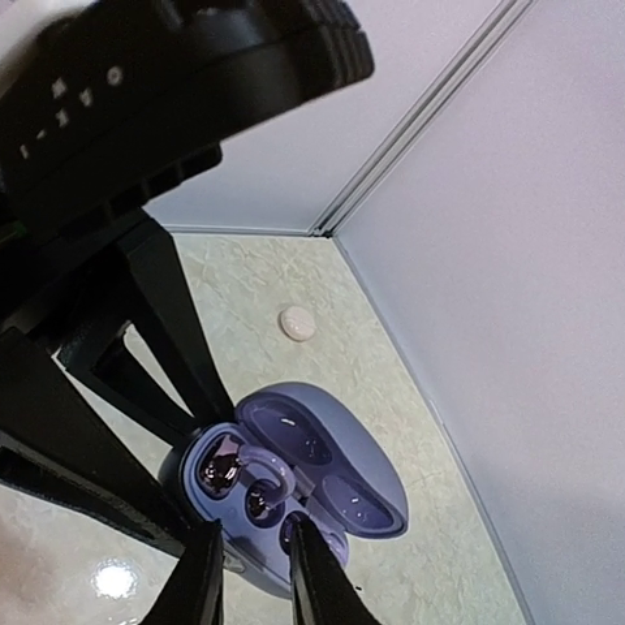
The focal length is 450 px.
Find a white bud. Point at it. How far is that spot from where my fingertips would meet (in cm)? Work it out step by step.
Where the fingertips would meet: at (255, 539), depth ≈ 9.3 cm
White bud: at (294, 323), depth ≈ 59.1 cm
Forward = object depth - fingertip depth = 59.1 - 9.3 = 49.8 cm
Right of the fingertips ≈ 5.8 cm
Down from the fingertips ≈ -3.5 cm
Distance = √(forward² + right² + down²) = √(49.8² + 5.8² + (-3.5)²) = 50.3 cm
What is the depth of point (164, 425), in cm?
13.8
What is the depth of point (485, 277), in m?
0.588
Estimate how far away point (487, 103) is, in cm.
54.7
